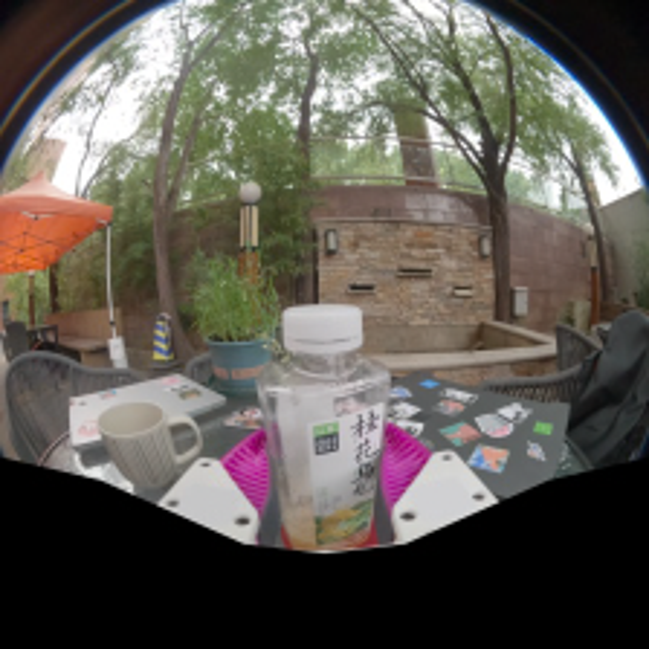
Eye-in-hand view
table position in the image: (x=465, y=407)
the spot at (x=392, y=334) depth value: 10.7 ft.
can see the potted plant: Yep.
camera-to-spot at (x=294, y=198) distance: 8.4 ft.
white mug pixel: (x=143, y=444)
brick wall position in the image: (x=407, y=262)
